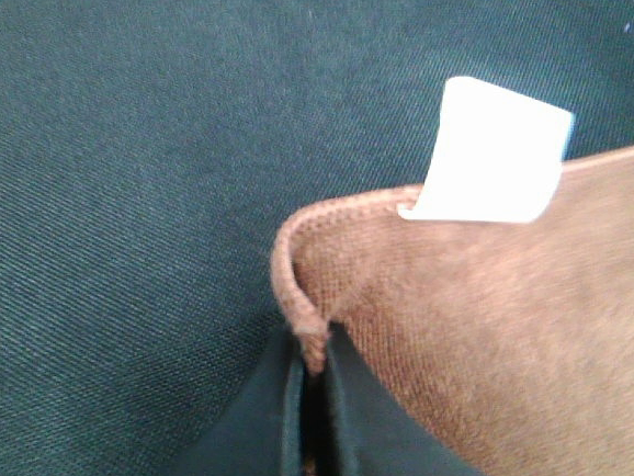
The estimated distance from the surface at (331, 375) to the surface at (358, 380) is 0.5cm.
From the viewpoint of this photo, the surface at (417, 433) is 7.7cm away.
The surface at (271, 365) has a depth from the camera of 9.6cm.
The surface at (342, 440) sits 7.5cm from the camera.
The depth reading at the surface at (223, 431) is 7.7cm.
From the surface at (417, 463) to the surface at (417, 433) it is 0.8cm.
